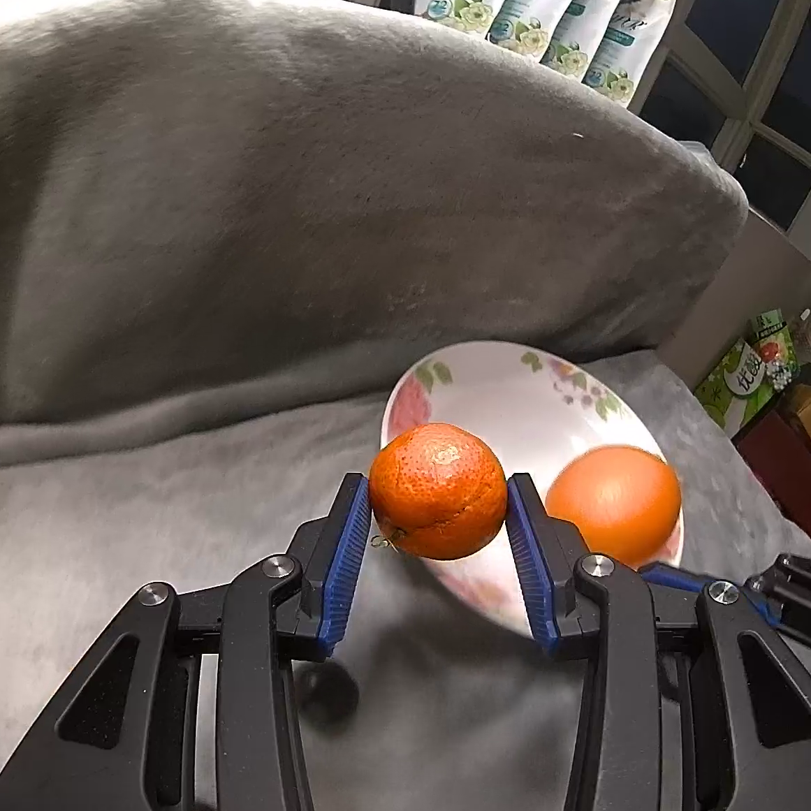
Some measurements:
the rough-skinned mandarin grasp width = 4 cm
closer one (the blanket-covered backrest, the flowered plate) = the blanket-covered backrest
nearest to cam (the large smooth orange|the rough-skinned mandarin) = the rough-skinned mandarin
